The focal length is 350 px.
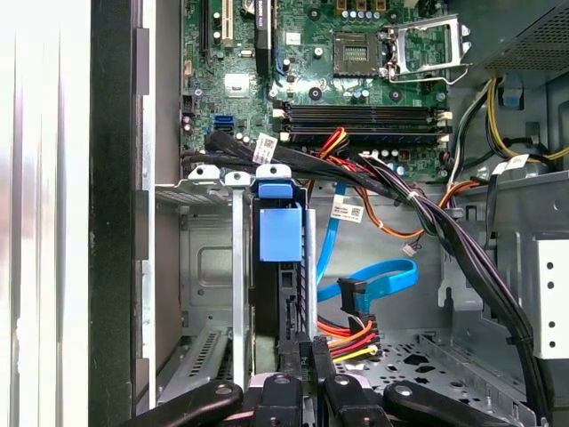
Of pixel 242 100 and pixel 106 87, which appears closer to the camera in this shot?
pixel 106 87

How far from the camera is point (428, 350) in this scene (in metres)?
0.299

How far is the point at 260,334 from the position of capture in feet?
0.581

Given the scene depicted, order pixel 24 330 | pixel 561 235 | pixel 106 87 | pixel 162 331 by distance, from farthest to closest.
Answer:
pixel 24 330, pixel 162 331, pixel 561 235, pixel 106 87

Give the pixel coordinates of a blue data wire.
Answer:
(377, 286)

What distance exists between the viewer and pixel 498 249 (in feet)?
0.850

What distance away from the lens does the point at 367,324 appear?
19.8 centimetres

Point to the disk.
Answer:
(280,236)

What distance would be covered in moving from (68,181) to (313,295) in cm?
26.6

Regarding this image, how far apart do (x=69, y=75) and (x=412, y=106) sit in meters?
0.320

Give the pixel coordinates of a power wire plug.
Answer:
(355, 338)

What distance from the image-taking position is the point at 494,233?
26.1 centimetres

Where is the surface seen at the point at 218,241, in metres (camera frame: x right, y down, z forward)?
(-0.059, 0.022, 0.322)

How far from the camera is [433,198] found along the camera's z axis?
32.4cm

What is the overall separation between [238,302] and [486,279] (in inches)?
5.93

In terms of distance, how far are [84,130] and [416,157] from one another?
30.9 cm

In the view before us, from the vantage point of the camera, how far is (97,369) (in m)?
0.151

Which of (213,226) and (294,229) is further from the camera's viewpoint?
(213,226)

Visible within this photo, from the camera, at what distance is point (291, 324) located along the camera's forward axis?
7.03 inches

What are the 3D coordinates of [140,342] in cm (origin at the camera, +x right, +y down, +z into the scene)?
(-6.4, 5.6, 15.8)
